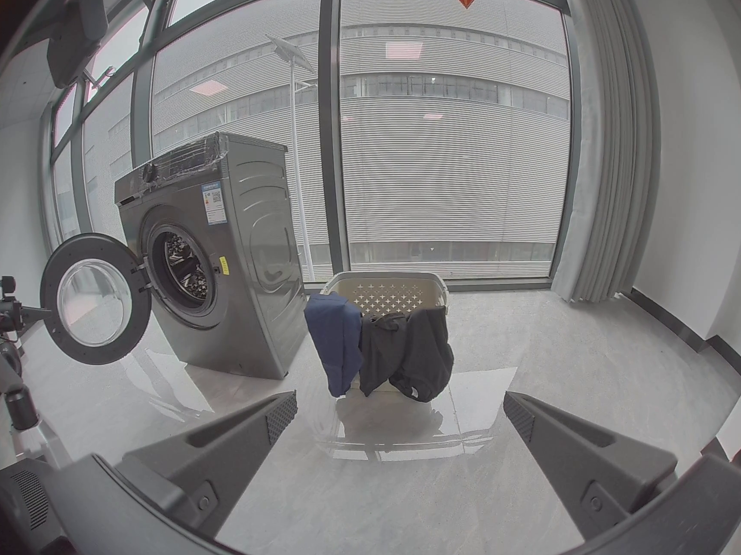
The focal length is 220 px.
Edge to edge, the dark garment near column 383, row 333 spans 4.3 inches.
The dark garment near column 383, row 333 sits 22.1 inches from the camera.
